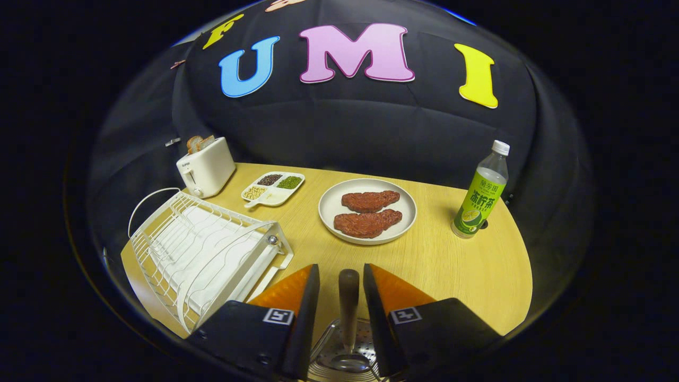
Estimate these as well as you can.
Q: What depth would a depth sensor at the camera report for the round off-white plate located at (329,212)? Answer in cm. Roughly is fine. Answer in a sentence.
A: I'd say 36 cm.
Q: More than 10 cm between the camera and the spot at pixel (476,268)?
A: Yes
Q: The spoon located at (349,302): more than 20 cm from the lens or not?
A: No
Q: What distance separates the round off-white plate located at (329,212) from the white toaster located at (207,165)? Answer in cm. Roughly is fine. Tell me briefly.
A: ~40 cm
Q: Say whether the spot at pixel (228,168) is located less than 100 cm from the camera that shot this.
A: Yes
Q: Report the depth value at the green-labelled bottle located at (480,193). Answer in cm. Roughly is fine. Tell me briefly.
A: 22 cm from the camera.
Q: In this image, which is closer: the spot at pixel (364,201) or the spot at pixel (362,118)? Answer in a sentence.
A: The spot at pixel (364,201) is nearer the lens.
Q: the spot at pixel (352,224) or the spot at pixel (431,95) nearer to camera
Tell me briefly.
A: Looks like the spot at pixel (352,224).
